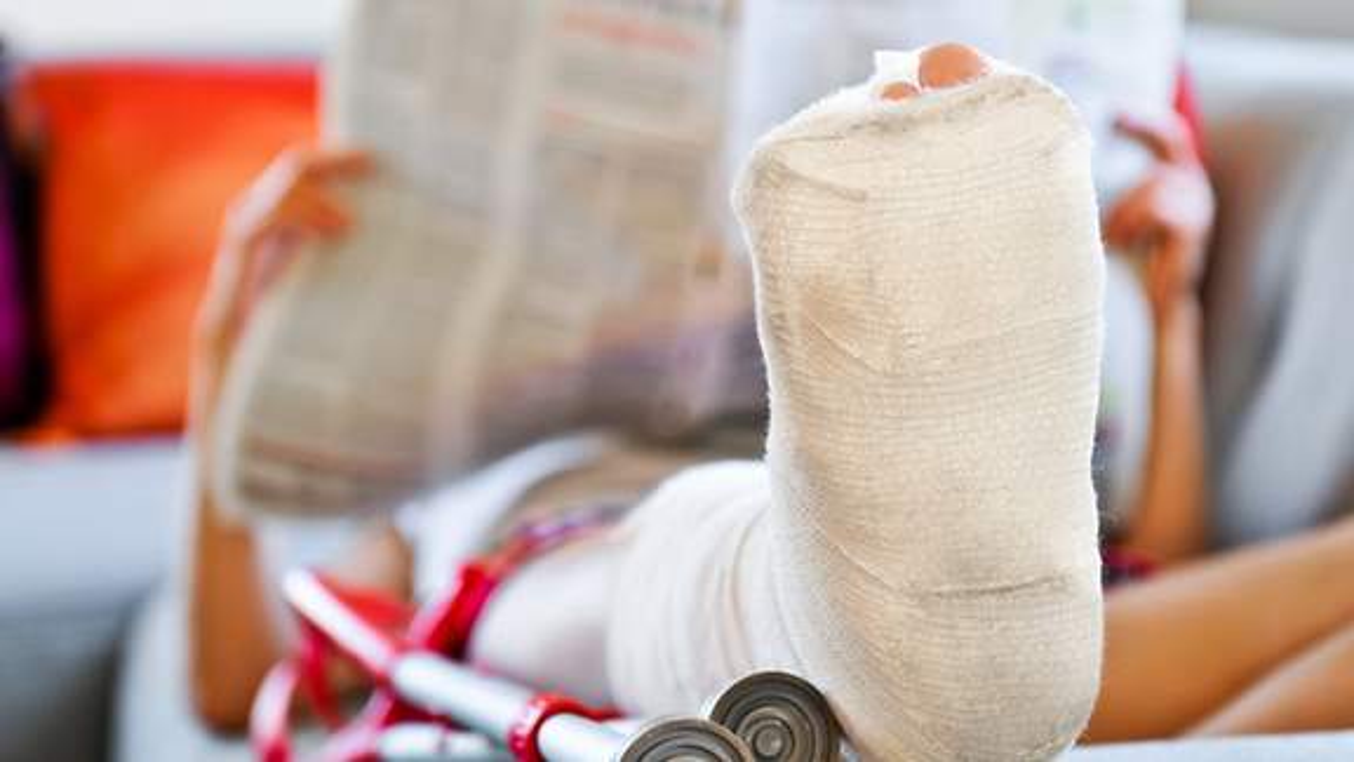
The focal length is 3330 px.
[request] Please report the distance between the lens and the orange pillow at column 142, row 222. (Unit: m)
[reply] 3.13 m.
